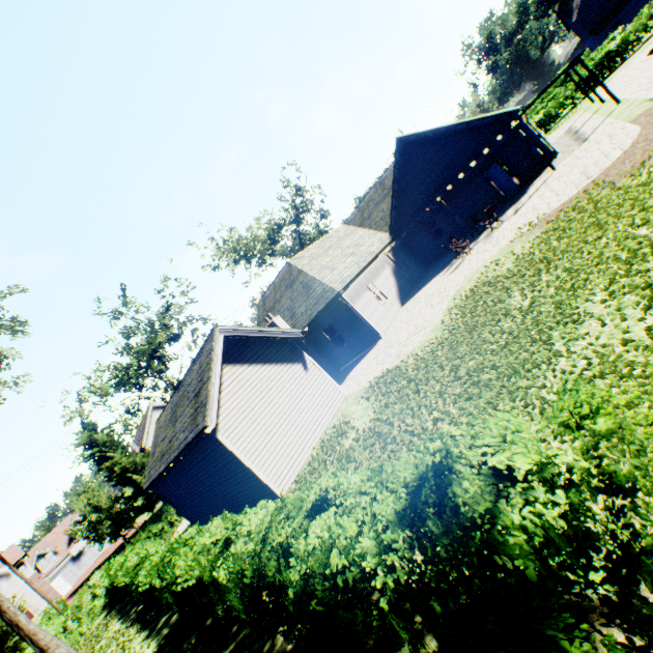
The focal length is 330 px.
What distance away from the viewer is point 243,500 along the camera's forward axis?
12.5m

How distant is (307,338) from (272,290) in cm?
750

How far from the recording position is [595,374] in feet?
15.2

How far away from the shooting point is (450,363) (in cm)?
856

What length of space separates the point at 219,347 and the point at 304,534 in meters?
8.85

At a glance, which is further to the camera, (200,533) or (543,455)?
(200,533)

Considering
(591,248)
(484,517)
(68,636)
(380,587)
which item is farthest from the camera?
(68,636)

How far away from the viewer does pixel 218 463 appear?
11.8 meters

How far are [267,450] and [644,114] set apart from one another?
1822cm

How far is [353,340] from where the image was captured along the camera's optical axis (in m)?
19.2

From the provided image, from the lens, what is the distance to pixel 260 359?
1306 centimetres

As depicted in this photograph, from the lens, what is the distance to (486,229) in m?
18.7

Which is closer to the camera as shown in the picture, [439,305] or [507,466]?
[507,466]

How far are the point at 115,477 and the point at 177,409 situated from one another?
108ft

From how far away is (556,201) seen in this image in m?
12.5

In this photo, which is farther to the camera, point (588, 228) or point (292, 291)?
point (292, 291)

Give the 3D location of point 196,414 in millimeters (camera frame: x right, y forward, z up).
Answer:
(-4473, 11369, -3010)

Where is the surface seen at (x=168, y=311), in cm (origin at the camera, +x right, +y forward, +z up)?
(-1348, 2825, 127)

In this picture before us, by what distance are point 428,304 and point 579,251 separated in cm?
811

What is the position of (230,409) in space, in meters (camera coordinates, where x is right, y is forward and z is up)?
(-3.29, 11.33, -2.86)

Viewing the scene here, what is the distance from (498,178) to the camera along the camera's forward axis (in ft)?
66.6

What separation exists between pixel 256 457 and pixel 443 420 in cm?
673

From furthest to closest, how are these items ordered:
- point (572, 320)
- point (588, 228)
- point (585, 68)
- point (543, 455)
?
point (585, 68)
point (588, 228)
point (572, 320)
point (543, 455)
